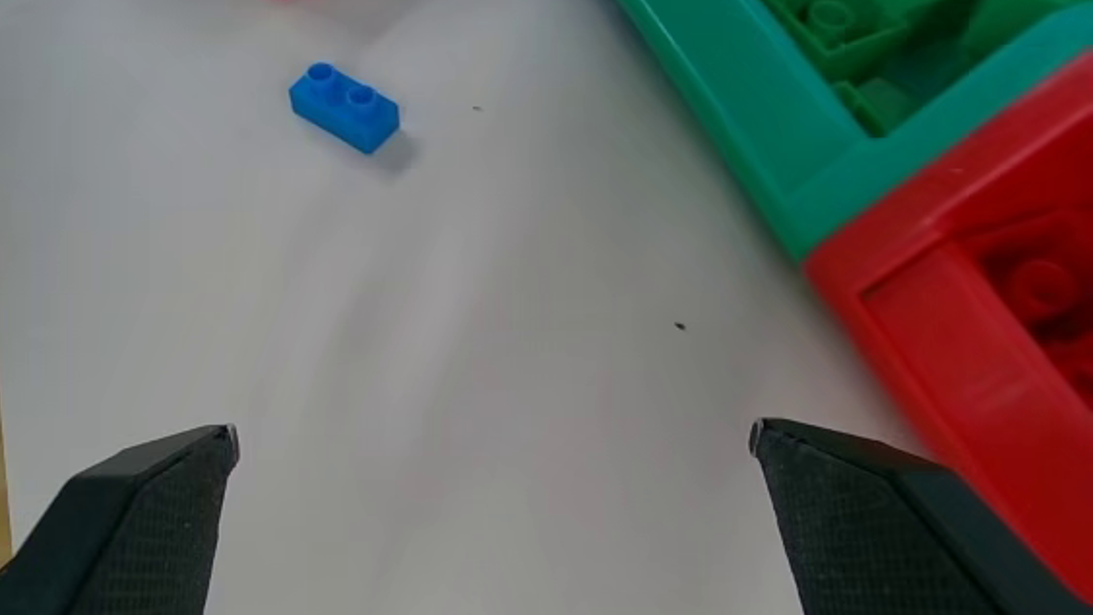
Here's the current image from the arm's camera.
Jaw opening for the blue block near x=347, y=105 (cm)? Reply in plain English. Edge to edge, the blue block near x=347, y=105 spans 1.8 centimeters.
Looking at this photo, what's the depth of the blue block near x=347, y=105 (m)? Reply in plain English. The blue block near x=347, y=105 appears at a camera distance of 0.231 meters.
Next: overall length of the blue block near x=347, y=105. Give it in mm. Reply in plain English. The span of the blue block near x=347, y=105 along its longest direction is 33 millimeters.
